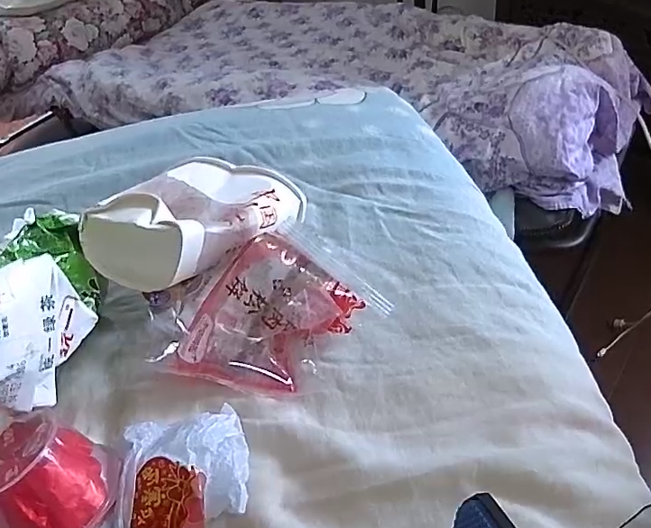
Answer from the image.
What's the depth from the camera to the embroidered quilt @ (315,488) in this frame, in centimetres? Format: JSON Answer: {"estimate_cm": 17.8}
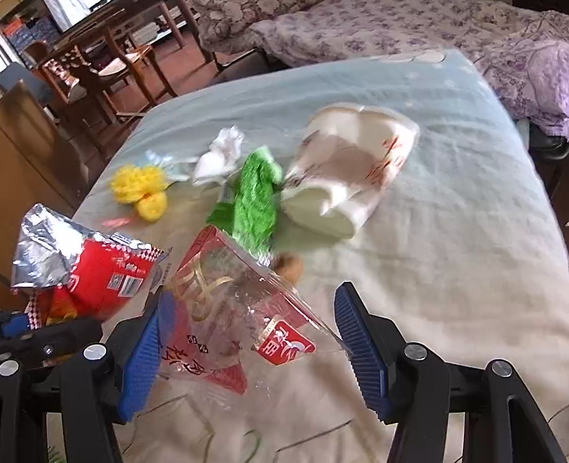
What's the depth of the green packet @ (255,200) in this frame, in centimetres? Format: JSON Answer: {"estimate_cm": 20.2}
